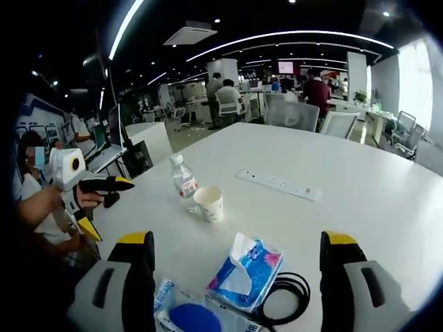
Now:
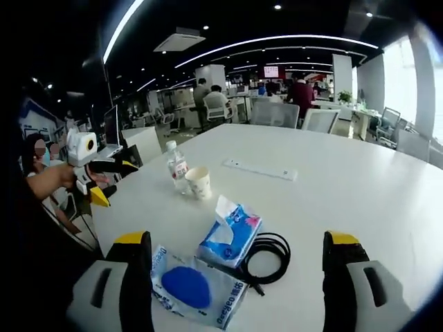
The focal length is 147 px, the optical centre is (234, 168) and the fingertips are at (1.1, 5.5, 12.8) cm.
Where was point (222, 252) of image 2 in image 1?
[237, 297]
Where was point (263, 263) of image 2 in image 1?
[280, 303]
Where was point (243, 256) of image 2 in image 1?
[260, 301]
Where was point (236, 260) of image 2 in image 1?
[252, 306]
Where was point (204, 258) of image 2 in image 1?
[216, 298]
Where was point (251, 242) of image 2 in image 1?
[270, 285]
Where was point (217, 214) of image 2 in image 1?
[232, 257]
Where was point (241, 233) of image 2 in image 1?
[259, 273]
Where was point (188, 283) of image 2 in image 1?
[198, 320]
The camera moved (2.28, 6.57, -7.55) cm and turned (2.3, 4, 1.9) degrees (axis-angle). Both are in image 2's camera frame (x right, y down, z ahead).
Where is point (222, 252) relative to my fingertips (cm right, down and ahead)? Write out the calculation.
In image 1: (237, 297)
Lens distortion: too large to triangulate
Depth by eye ~ 23.5 cm
Right of the camera ~ -2.2 cm
Down from the camera ~ 15.2 cm
Offset = (right, down, depth) - fingertips = (-2.2, 15.2, 23.5) - (1.1, 5.5, 12.8) = (-3.3, 9.7, 10.7) cm
Would the fingertips close on that exact spot? no
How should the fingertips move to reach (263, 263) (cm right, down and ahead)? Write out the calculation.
In image 1: (280, 303)
Lens distortion: too large to triangulate
Depth by eye ~ 25.0 cm
Right of the camera ~ 5.8 cm
Down from the camera ~ 19.2 cm
Offset = (right, down, depth) - fingertips = (5.8, 19.2, 25.0) - (1.1, 5.5, 12.8) = (4.7, 13.7, 12.2) cm
Would the fingertips close on that exact spot? no
